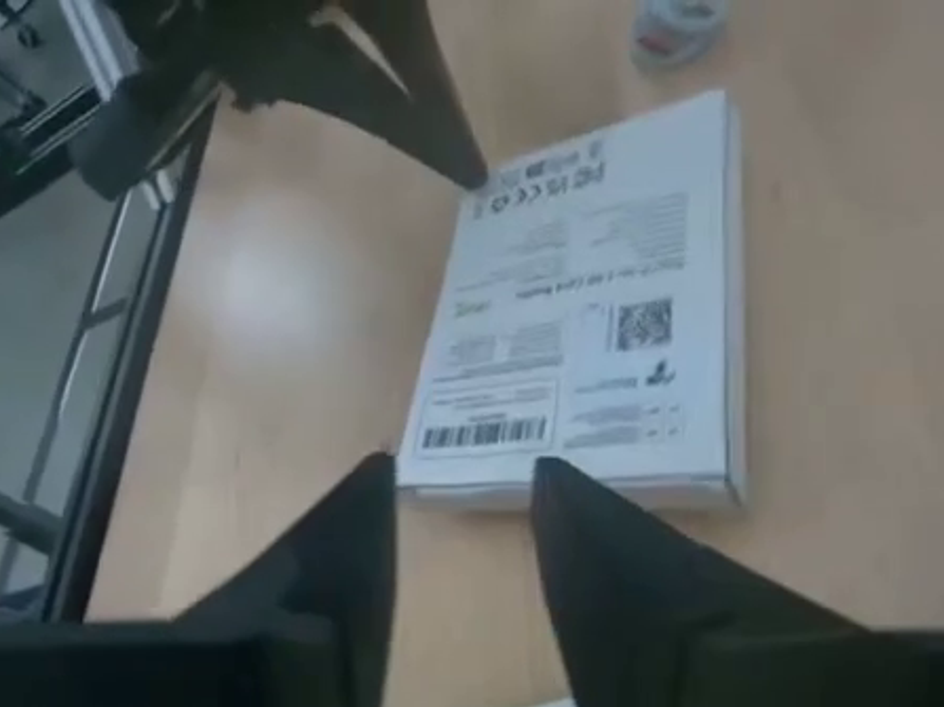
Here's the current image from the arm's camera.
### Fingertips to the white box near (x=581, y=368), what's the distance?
70 mm.

